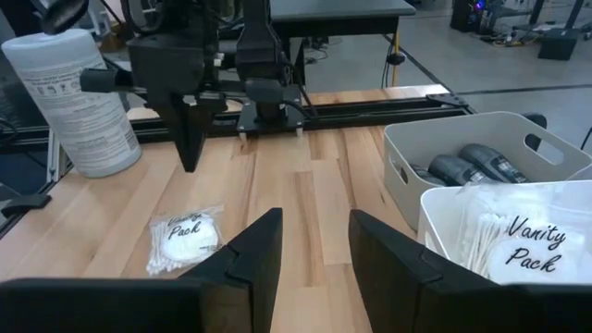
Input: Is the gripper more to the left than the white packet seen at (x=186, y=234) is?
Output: Nope.
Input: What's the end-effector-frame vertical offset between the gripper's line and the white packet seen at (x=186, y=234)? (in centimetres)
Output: down: 13.8
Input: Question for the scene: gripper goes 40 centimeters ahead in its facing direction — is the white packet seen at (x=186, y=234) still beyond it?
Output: Nope.
